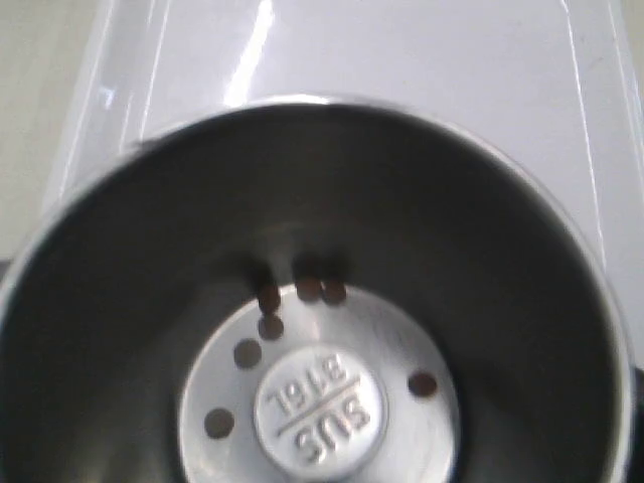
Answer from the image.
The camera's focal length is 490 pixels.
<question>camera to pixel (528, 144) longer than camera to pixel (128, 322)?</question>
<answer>yes</answer>
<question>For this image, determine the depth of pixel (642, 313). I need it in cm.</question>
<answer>16.2 centimeters</answer>
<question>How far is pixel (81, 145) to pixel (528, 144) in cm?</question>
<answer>15.4 centimeters</answer>
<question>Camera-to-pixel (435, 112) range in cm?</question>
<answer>18.1 centimeters</answer>
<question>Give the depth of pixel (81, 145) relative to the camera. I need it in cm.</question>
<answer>16.3 centimeters</answer>
